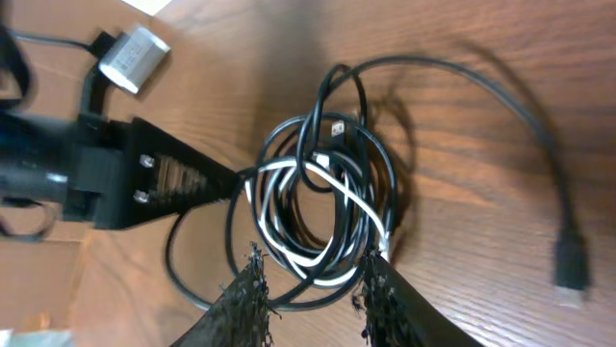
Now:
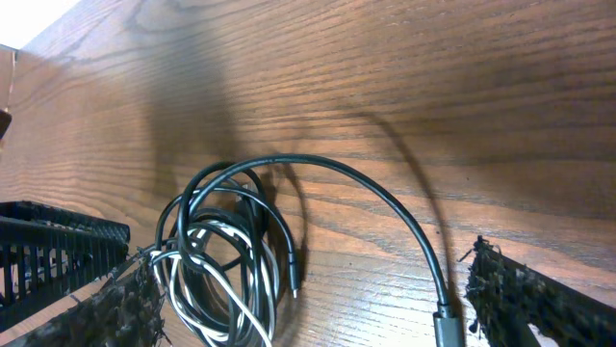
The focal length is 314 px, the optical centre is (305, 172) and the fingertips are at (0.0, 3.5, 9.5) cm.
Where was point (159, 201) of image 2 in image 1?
[253, 143]
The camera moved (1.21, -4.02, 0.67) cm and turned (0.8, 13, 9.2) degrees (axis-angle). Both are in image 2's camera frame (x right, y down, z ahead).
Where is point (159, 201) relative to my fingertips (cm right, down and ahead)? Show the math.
Same point in image 1: (253, 143)
Lens distortion: small
Without the rotation = (253, 143) rotated by (-0.8, -13, -9.2) degrees = (172, 161)
Parallax in y = 161 - 201 = -40 px
Pixels from centre = 161 - 172 = -11 px
Depth = (focal length * move down - pixels from centre * move ahead) / parallax = (314 * (-4.02) - (-11) * 0.67) / (-40) = (-1262.28 - (-7.37)) / (-40) = -1254.91 / (-40) = 31.4 cm
Right of the camera: about -14.7 cm
Down from the camera: about 3.0 cm
From the fingertips = (right, down, depth) - fingertips = (-14.7, 3.0, 31.4) - (0.0, 3.5, 9.5) = (-14.7, -0.5, 21.9) cm
Would closing now pinch that exact spot? no
